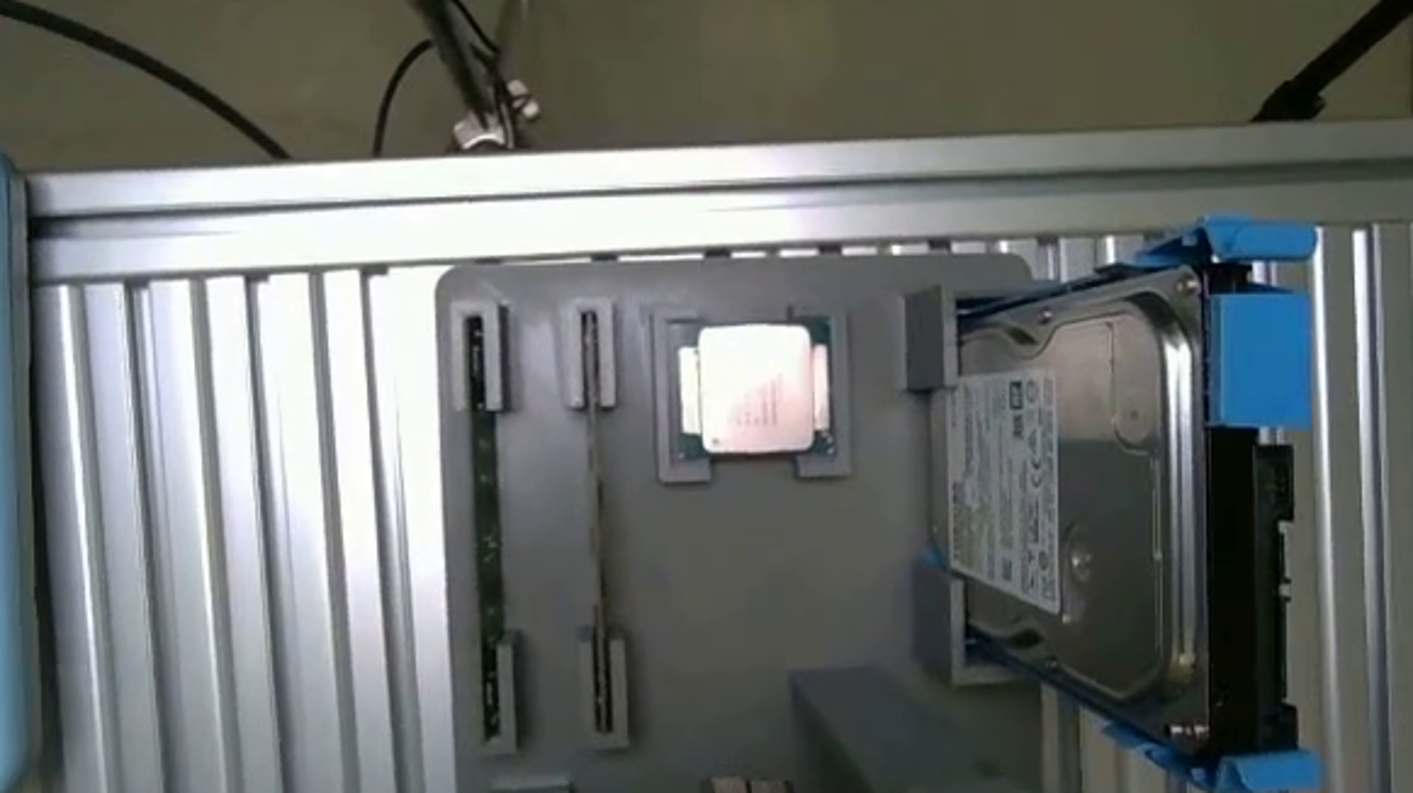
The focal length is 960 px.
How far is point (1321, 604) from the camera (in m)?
0.355
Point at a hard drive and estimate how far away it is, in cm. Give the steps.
Pixel: (1110, 538)
Endpoints: (1102, 277), (1120, 720)
Apparent size = sqrt((1120 - 1102)^2 + (720 - 277)^2) = 443 px
Physical size ≈ 10.2 cm
Distance = focal length * physical size / apparent size = 960 * 10.2 / 443 = 22.1 cm
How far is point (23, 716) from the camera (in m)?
0.293
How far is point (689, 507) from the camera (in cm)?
33.1
